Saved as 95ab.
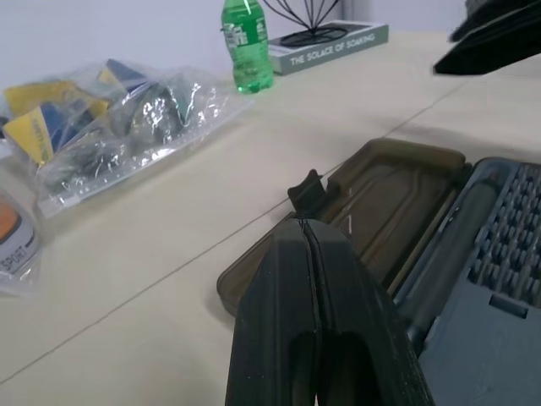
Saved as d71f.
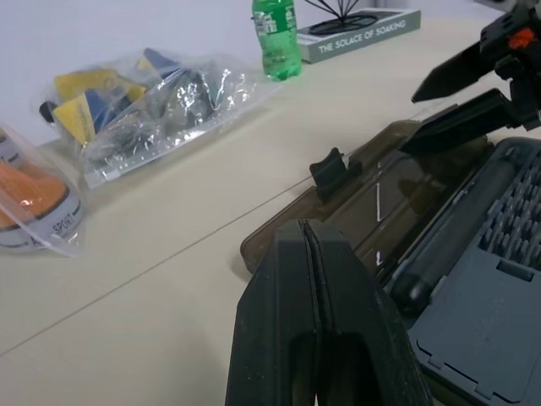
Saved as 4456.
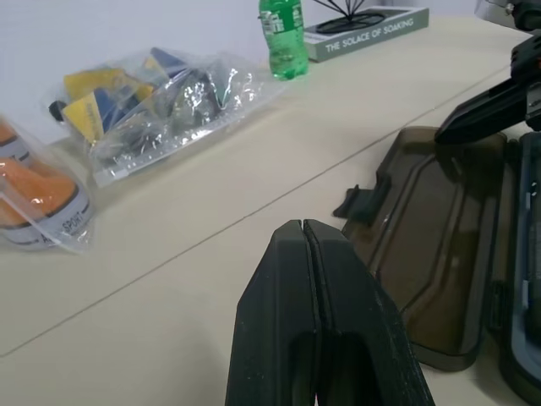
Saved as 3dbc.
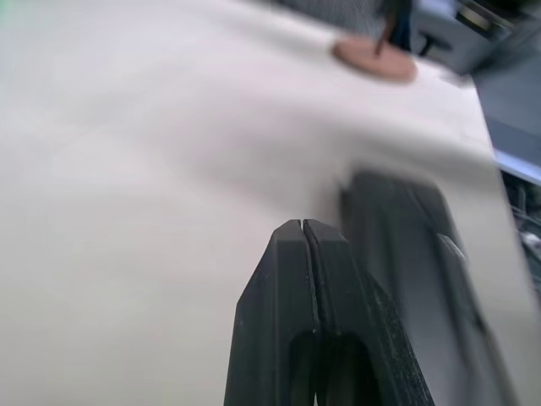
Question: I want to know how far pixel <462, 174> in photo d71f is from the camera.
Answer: 9.2 inches

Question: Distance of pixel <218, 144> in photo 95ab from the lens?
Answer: 15.3 inches

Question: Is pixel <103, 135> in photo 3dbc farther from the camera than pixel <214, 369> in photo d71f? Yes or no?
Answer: Yes

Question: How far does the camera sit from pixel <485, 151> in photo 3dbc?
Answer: 15.9 inches

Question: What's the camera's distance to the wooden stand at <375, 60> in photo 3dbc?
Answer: 19.8 inches

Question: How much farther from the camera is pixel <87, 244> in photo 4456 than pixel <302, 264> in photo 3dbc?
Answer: 8.3 inches

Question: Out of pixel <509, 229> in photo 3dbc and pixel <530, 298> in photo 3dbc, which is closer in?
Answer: Pixel <530, 298> in photo 3dbc

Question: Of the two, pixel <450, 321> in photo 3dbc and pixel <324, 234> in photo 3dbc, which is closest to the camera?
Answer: Pixel <324, 234> in photo 3dbc

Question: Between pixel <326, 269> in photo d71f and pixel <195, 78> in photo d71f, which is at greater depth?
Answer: Pixel <195, 78> in photo d71f

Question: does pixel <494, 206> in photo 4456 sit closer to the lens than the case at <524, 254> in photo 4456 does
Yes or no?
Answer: No

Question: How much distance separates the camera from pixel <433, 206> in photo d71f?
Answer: 8.6 inches

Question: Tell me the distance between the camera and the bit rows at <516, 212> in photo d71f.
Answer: 7.4 inches

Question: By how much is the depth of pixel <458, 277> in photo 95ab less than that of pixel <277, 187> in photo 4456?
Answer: 4.6 inches

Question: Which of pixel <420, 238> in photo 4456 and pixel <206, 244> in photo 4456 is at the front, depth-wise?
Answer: Pixel <420, 238> in photo 4456

